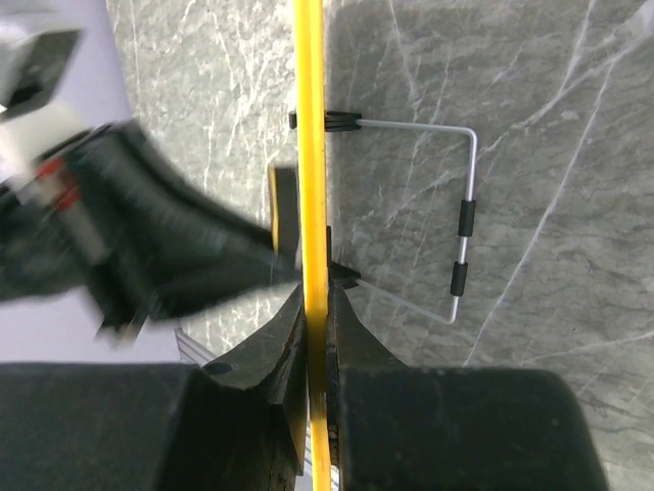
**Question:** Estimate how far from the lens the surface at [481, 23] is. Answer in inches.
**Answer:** 9.9in

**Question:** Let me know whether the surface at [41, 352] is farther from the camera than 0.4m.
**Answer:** yep

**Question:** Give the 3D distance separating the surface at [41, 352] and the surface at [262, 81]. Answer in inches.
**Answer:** 25.2in

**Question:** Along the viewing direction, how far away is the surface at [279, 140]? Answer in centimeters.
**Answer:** 42.9cm

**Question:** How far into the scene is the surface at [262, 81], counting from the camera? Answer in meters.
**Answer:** 0.422m

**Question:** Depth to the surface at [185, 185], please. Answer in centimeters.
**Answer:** 21.1cm

